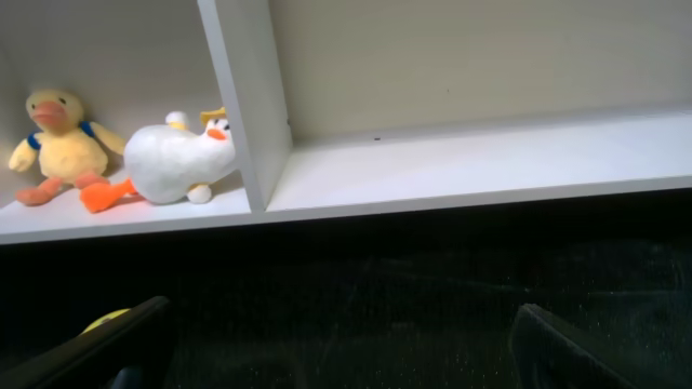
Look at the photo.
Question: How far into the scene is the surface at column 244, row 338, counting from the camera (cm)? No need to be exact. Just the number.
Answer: 31

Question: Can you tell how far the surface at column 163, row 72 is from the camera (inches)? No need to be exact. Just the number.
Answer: 16

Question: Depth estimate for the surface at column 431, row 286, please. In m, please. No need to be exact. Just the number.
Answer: 0.33

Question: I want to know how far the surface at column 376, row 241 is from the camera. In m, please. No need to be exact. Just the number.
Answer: 0.41

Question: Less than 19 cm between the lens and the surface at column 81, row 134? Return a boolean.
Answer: False

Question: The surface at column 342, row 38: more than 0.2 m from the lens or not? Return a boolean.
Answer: True

